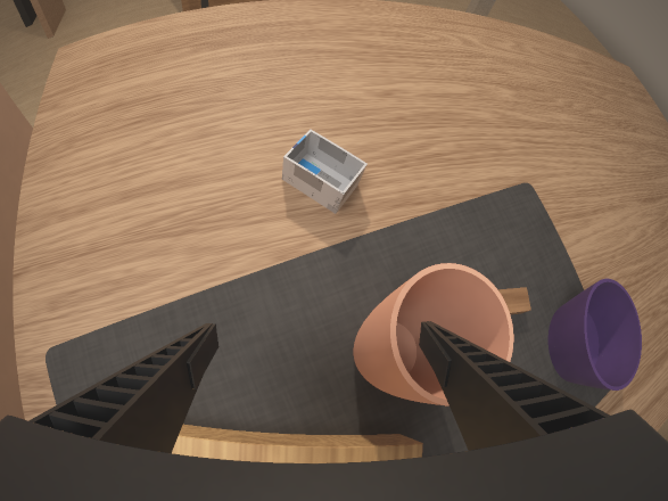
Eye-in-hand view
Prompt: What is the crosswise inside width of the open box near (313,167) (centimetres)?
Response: 3.9cm

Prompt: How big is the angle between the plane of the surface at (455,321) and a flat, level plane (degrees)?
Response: 87 deg

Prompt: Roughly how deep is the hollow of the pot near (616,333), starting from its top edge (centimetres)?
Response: 6.1cm

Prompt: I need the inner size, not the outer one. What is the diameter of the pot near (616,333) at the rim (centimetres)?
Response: 11.4cm

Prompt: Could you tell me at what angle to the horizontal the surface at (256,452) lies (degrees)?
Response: 0 deg

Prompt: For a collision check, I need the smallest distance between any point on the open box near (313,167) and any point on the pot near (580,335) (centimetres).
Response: 25.9cm

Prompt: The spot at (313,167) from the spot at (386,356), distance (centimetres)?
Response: 22.7cm

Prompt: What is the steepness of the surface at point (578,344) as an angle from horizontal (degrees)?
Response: 81 deg

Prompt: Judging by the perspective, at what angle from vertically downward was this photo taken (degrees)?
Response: 23 deg

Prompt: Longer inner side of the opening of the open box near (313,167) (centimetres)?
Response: 6.1cm

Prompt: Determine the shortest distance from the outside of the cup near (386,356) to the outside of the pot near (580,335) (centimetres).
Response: 14.7cm

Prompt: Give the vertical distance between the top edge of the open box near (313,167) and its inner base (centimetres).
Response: 3.7cm

